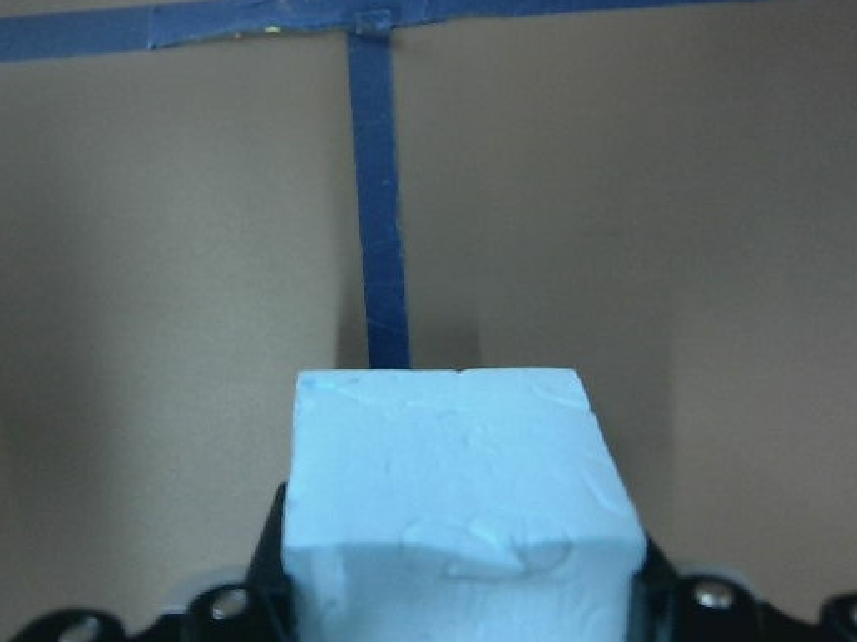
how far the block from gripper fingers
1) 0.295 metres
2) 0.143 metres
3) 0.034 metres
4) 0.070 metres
3
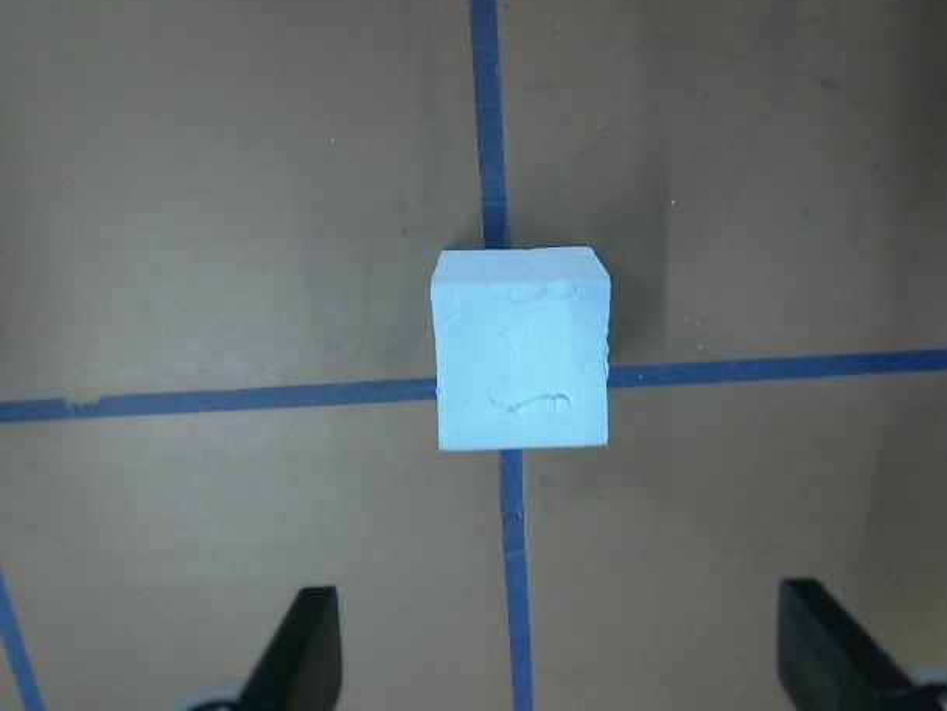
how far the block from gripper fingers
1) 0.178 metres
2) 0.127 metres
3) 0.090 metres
3
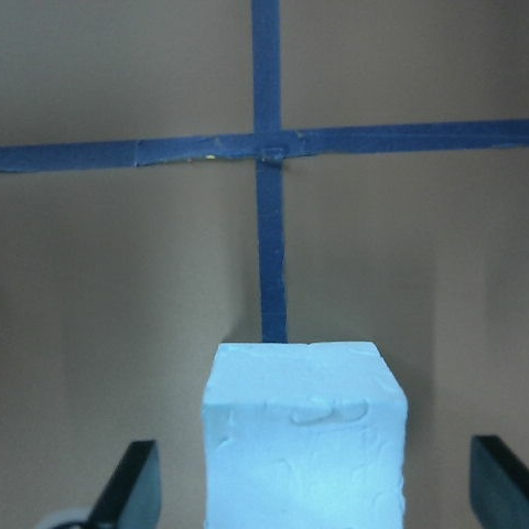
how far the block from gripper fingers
0.021 metres
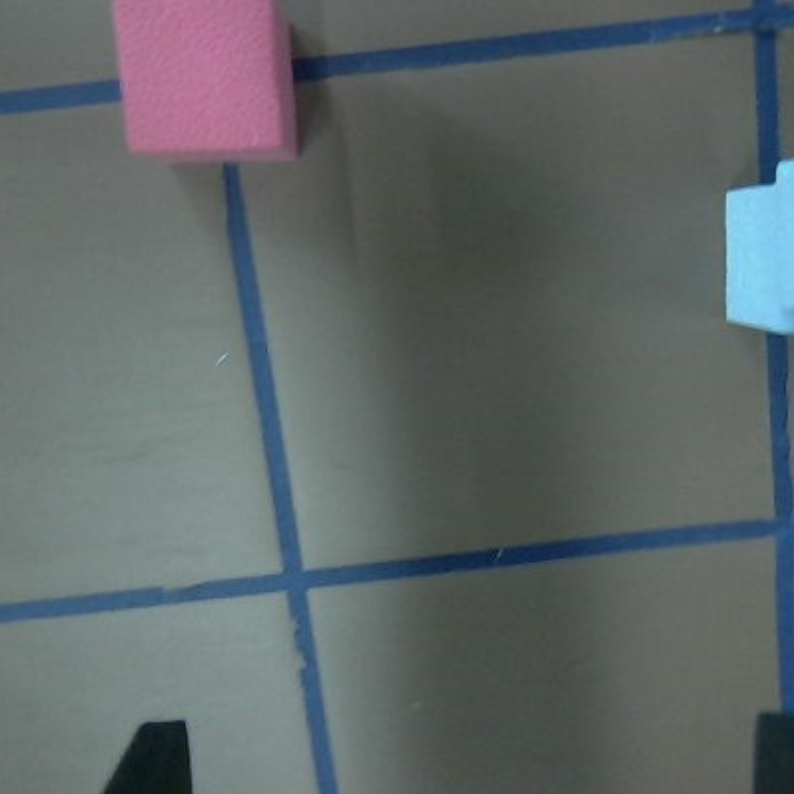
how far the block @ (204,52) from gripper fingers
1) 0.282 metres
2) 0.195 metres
1
